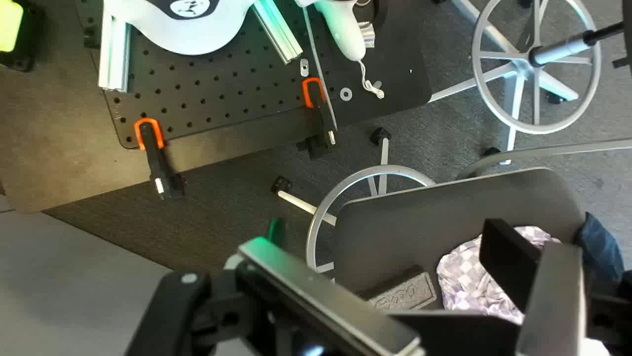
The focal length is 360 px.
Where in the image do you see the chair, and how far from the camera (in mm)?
[395, 228], 558 mm

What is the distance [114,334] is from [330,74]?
0.64m

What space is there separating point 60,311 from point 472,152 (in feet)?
4.75

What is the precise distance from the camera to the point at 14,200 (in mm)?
473

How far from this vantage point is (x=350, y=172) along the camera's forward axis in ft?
4.60

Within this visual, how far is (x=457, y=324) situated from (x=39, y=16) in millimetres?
588

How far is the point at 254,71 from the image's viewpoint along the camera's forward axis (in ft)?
1.71

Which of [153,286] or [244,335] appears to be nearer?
[244,335]

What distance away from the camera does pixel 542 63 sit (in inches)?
47.13

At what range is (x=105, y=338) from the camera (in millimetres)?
683

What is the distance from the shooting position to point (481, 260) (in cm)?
16.2

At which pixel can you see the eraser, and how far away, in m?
[407, 291], 0.546 m

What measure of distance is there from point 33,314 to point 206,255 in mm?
634

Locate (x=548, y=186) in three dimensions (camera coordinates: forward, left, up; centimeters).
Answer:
(59.9, -38.1, -1.1)

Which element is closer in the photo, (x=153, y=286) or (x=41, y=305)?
(x=41, y=305)

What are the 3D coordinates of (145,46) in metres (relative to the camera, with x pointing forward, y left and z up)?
(0.482, 0.229, 0.178)

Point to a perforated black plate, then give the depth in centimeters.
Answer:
(222, 94), 51.1 centimeters

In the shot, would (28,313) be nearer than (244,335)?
No

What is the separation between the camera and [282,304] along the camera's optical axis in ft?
0.30

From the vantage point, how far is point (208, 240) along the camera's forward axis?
4.185 feet
